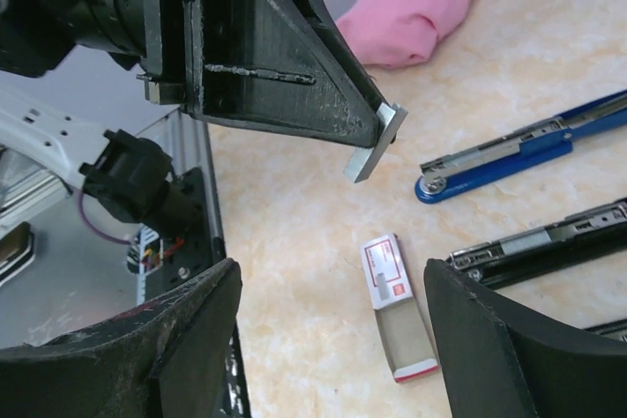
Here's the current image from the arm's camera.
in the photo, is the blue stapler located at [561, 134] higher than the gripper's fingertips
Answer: Yes.
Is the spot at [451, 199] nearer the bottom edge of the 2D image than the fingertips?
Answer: No.
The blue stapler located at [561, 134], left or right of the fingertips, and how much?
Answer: Around 20 cm right.
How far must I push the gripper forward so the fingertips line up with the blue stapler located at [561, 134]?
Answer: 20 cm forward.
